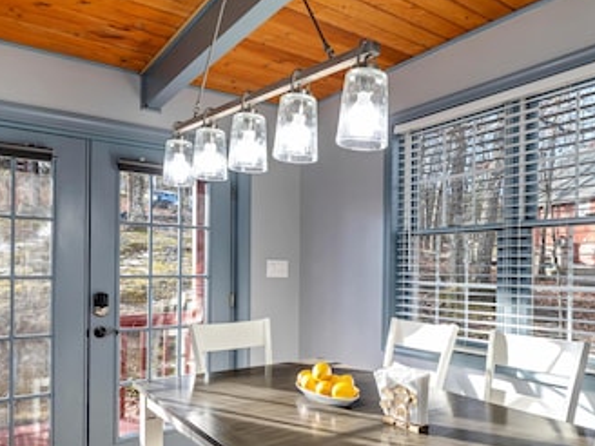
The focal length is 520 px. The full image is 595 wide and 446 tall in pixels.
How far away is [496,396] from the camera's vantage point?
6.57ft

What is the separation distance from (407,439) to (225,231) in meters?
2.39

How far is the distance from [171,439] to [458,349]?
1.87 metres

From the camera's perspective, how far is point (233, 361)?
343 cm

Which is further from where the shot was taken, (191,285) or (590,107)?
(191,285)

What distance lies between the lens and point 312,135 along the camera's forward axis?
1.48 metres

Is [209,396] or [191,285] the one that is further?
[191,285]

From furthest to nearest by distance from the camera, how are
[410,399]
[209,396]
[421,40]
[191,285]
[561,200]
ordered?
[191,285] → [421,40] → [561,200] → [209,396] → [410,399]

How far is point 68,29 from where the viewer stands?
2.75 m

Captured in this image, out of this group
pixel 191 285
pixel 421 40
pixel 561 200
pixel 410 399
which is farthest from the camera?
pixel 191 285

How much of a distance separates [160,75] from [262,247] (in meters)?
1.24

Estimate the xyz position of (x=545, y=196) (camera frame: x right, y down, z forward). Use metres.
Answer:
(1.09, -0.11, 2.17)

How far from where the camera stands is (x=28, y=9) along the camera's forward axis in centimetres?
256

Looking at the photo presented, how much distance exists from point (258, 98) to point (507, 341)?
127 centimetres

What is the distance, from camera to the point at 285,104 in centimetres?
147

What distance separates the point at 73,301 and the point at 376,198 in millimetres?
1814

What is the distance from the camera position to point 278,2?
1942mm

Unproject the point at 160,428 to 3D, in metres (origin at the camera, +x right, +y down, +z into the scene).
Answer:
(-0.53, 0.81, 2.03)

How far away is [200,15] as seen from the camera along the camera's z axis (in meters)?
2.48

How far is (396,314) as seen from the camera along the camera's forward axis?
2873 mm

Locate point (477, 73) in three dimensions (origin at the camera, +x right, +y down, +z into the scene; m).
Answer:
(0.89, -0.72, 2.51)

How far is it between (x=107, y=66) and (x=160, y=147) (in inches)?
20.4

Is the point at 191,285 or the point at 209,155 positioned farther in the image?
the point at 191,285
